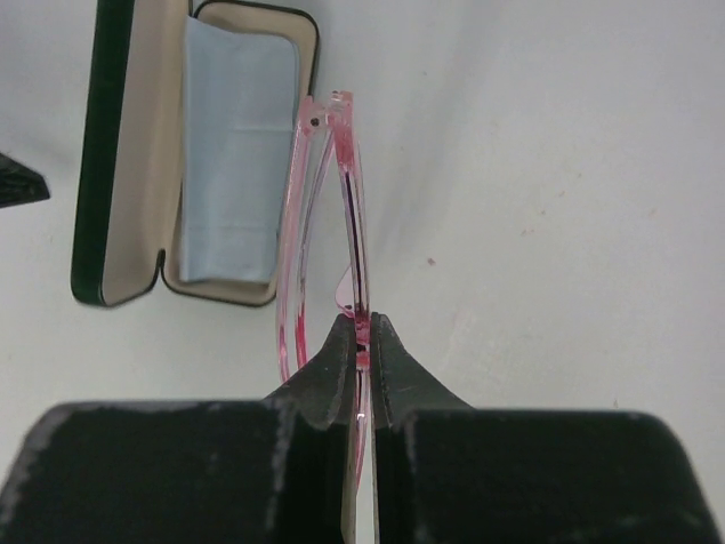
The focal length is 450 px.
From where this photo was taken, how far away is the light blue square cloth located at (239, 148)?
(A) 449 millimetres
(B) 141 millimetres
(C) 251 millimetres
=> C
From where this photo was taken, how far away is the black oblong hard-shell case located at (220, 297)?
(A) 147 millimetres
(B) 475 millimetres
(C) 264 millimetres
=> C
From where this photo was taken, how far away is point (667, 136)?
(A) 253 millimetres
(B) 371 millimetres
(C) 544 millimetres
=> A
